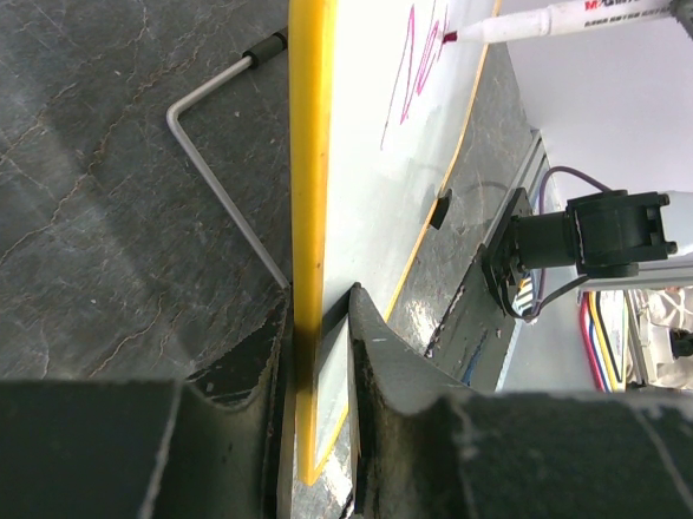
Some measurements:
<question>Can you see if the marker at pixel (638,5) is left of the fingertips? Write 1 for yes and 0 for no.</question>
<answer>0</answer>
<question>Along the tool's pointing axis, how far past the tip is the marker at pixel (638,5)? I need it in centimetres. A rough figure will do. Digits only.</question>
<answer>6</answer>
